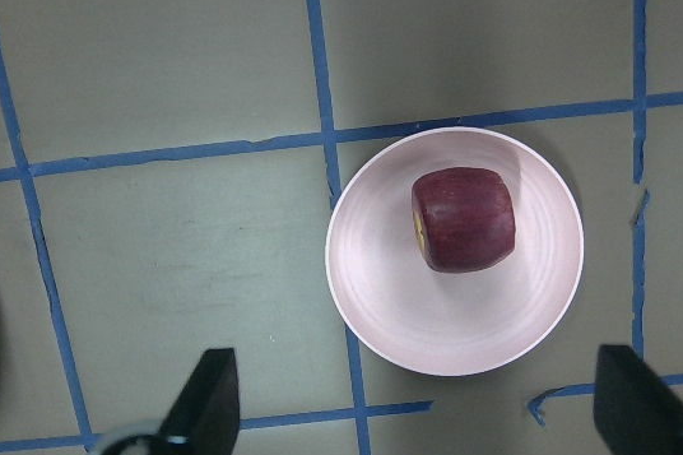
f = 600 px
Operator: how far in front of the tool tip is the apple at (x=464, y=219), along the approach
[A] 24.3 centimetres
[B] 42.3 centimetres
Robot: A
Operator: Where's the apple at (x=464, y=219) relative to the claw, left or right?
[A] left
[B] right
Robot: B
